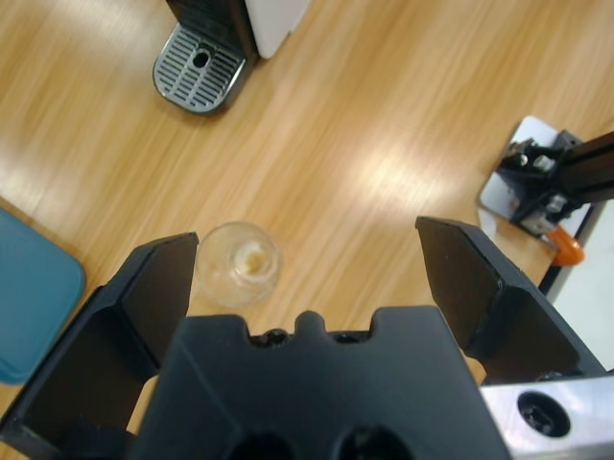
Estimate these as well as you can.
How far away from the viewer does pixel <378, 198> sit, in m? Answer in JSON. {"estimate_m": 0.317}
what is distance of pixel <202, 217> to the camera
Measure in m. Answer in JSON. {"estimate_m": 0.319}
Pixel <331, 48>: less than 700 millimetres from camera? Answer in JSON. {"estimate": true}
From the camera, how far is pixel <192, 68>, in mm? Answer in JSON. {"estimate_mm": 294}
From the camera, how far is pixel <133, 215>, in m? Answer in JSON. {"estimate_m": 0.319}
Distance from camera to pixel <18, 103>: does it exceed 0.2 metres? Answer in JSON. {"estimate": true}
